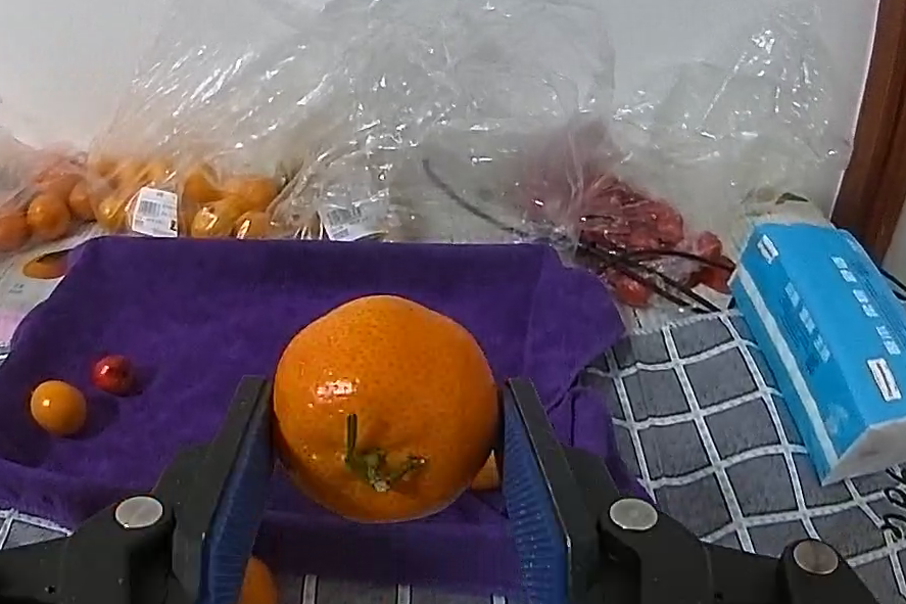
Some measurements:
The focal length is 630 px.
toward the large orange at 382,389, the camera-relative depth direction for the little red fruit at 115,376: closer
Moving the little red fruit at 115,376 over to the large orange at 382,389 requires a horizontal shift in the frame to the right.
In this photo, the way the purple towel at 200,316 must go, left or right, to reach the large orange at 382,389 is right.
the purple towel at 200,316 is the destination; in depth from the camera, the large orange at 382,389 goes farther
